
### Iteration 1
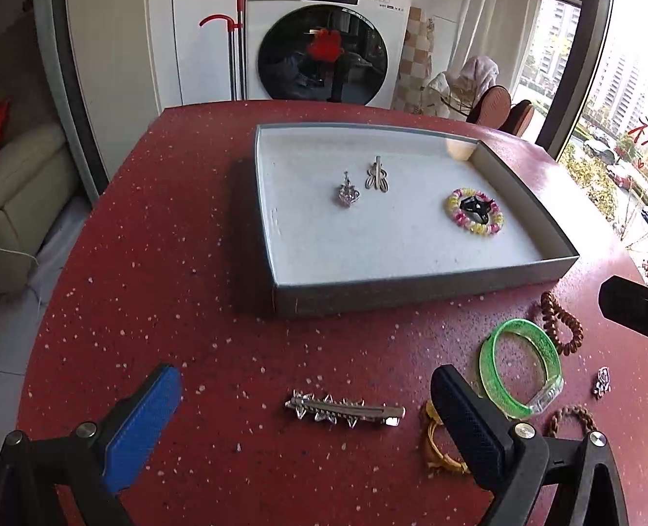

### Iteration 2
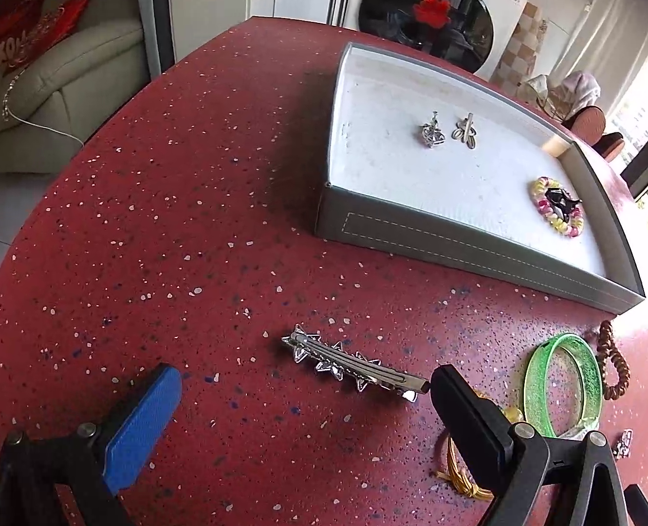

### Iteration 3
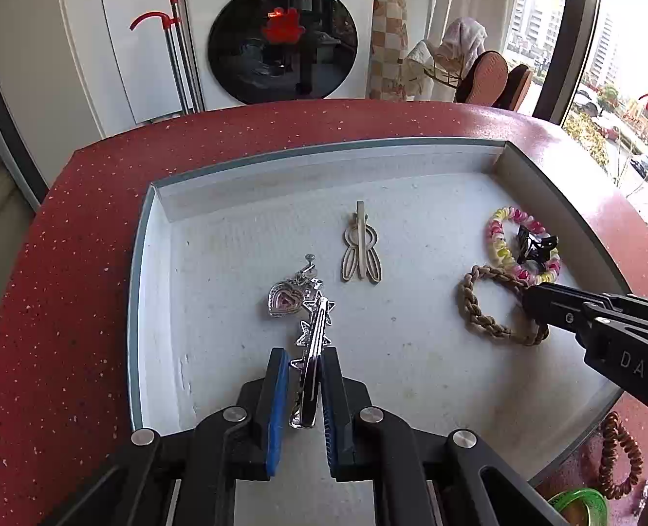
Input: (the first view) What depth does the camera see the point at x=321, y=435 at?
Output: 0.143 meters.
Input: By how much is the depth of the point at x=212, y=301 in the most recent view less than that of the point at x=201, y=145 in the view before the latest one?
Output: 0.027 meters.
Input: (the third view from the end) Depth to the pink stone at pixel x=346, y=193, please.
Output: 0.268 meters.
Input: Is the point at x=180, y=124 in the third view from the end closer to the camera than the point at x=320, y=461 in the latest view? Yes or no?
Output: No.
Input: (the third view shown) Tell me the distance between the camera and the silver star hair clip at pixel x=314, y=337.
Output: 0.132 meters.
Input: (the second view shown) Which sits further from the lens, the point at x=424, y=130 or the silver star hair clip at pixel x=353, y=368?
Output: The point at x=424, y=130.
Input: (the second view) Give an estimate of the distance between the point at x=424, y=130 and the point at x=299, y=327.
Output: 0.178 meters.
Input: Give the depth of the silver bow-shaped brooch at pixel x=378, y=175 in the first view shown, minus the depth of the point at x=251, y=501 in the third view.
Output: 0.204 meters.
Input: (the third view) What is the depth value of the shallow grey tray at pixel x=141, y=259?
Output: 0.130 meters.
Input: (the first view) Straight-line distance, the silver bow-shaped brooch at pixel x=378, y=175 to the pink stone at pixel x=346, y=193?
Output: 0.054 meters.
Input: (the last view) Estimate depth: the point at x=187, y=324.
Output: 0.142 meters.
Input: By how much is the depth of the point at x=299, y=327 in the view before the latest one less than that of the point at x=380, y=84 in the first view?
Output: 0.943 meters.
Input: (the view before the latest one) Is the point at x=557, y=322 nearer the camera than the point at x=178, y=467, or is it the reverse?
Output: The point at x=178, y=467.
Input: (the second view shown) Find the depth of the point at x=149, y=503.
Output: 0.078 meters.
